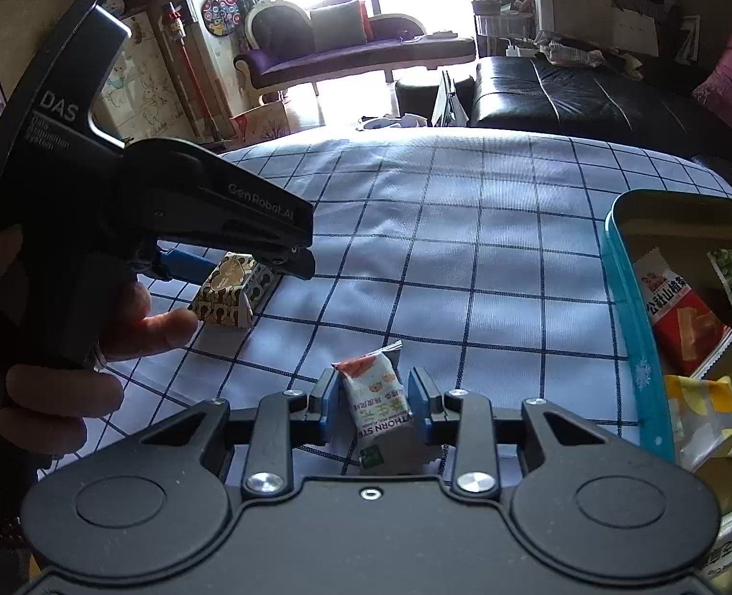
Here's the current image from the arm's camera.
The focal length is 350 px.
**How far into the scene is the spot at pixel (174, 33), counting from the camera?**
approximately 156.5 cm

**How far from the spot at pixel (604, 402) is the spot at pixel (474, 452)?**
approximately 11.2 cm

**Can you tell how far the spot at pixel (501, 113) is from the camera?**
approximately 89.1 cm

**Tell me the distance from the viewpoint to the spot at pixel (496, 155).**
approximately 25.8 cm

